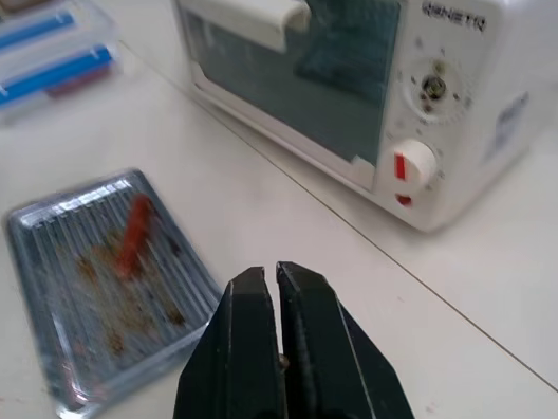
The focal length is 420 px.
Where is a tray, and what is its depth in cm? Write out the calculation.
Location: (109, 333)
Endpoints: (31, 321), (200, 262)
Size in pixels = √((200 − 31)² + (321 − 262)²) = 179 px
Actual size ≈ 14.2 cm
Distance from the camera = focal length × actual size ÷ size in pixels = 420 × 14.2 ÷ 179 = 33.3 cm
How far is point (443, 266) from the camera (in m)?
0.342
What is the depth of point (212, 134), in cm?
49.0
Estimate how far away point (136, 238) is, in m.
0.371
